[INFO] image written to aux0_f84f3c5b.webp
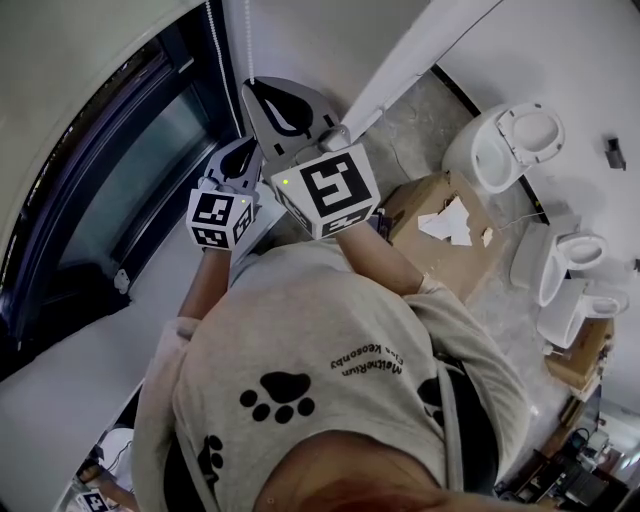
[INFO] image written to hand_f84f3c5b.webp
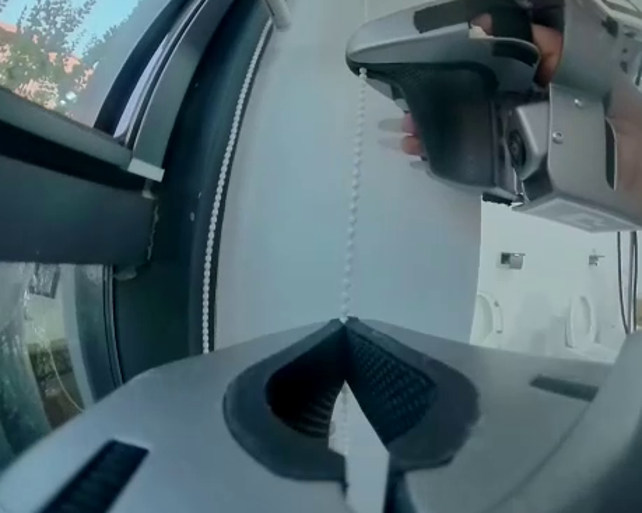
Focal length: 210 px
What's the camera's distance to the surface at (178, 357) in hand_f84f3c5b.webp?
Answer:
Around 17.5 cm.
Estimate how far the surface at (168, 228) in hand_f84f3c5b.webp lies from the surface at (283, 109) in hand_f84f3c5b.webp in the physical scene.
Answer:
15.6 cm or so.
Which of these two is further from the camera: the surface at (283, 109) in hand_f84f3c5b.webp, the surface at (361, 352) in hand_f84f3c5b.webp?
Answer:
The surface at (283, 109) in hand_f84f3c5b.webp is further away.
